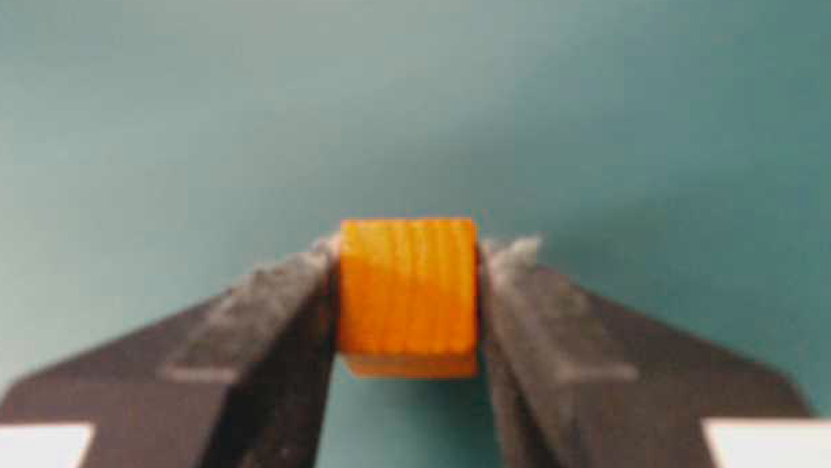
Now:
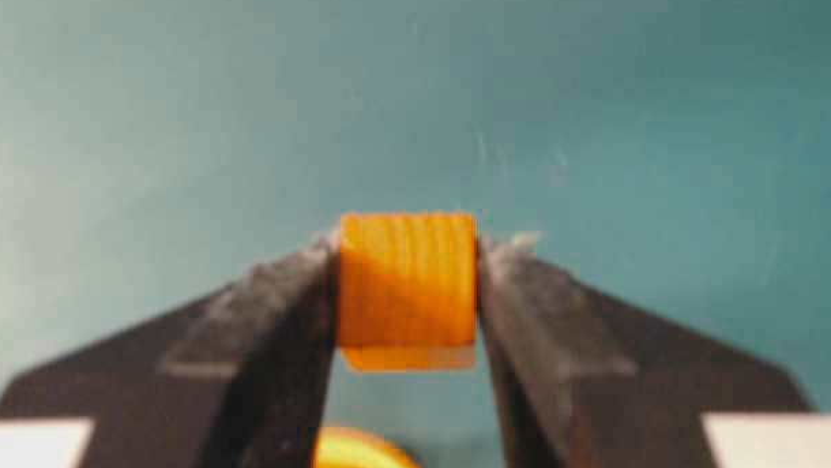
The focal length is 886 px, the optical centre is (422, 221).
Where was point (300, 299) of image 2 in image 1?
on the gripper
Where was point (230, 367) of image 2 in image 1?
on the gripper
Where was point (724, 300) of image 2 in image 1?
out of view
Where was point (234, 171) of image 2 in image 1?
out of view
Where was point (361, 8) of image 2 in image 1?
out of view
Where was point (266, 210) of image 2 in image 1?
out of view
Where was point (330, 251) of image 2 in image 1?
moved
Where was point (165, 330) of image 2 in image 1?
on the gripper
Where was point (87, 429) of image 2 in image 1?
on the gripper
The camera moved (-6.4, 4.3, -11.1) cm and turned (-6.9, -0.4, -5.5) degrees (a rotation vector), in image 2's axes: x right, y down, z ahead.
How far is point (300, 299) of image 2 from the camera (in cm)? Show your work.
Same point in image 1: it moves with the camera, so can't triangulate
Depth ~ 12.0 cm
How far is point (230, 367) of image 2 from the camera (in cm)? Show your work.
Same point in image 1: it moves with the camera, so can't triangulate
Depth ~ 9.4 cm
